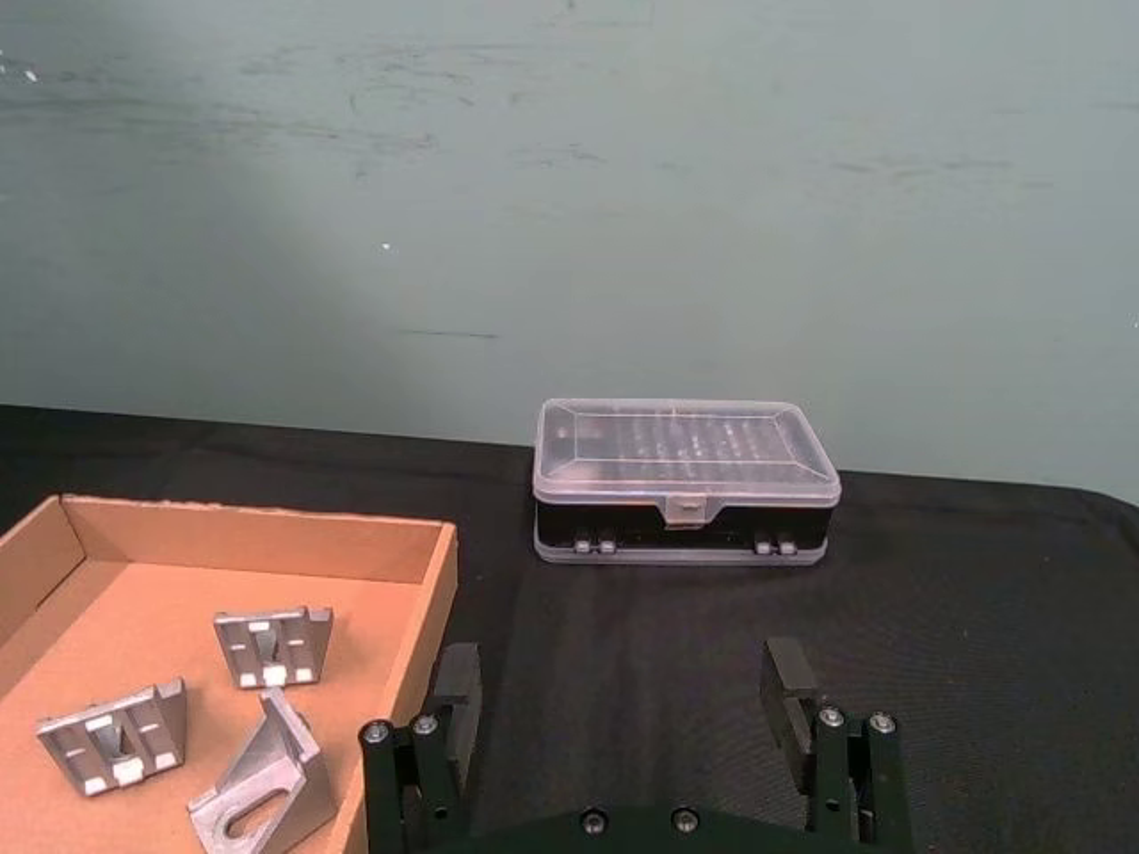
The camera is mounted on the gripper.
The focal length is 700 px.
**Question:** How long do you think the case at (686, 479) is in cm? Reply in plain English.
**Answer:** 15.6cm, roughly.

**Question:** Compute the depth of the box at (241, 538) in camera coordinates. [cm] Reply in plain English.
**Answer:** About 34.6cm.

